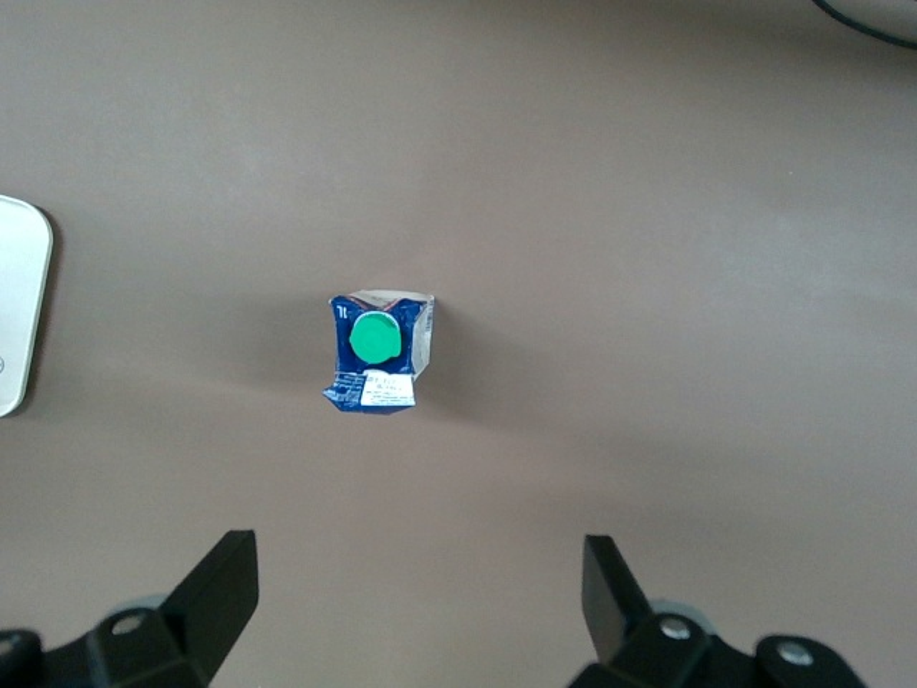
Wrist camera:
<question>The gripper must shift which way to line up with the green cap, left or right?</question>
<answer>left</answer>
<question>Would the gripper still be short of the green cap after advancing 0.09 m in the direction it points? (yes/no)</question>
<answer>yes</answer>
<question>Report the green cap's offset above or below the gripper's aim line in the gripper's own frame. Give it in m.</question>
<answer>up 0.043 m</answer>
